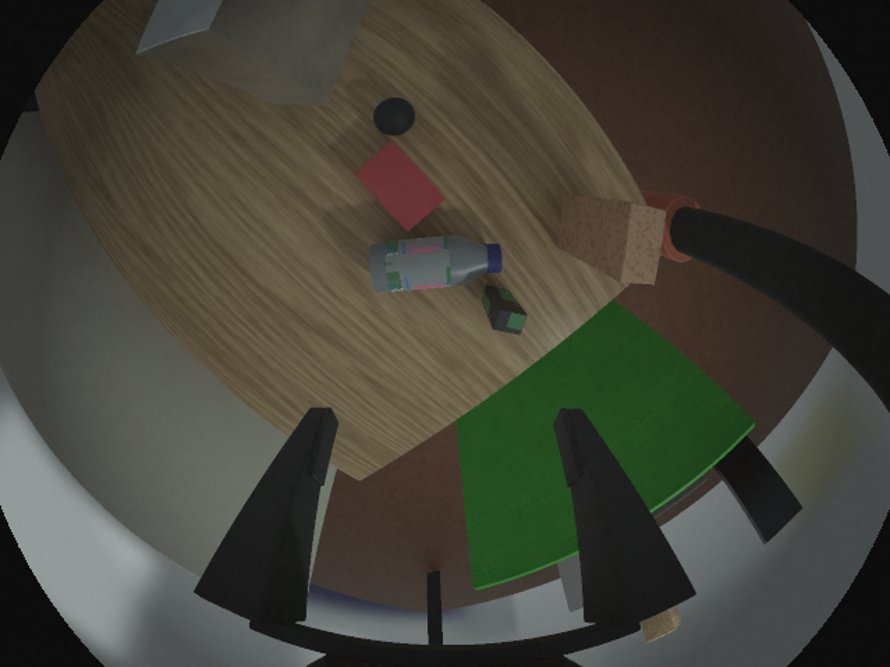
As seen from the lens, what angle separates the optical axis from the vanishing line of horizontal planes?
63 deg
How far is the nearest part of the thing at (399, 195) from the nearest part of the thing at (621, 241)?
12.8 centimetres
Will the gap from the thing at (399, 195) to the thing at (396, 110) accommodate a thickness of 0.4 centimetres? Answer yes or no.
Yes
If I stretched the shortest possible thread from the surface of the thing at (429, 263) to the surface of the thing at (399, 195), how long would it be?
0.8 centimetres
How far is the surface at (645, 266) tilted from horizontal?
0 deg
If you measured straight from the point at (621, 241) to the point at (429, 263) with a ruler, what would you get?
16.5 centimetres
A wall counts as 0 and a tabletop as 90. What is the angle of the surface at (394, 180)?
90 deg
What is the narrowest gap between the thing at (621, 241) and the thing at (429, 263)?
7.5 centimetres
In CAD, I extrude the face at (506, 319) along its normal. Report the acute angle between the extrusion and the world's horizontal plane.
88 deg
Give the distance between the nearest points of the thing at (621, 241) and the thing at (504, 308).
7.4 centimetres
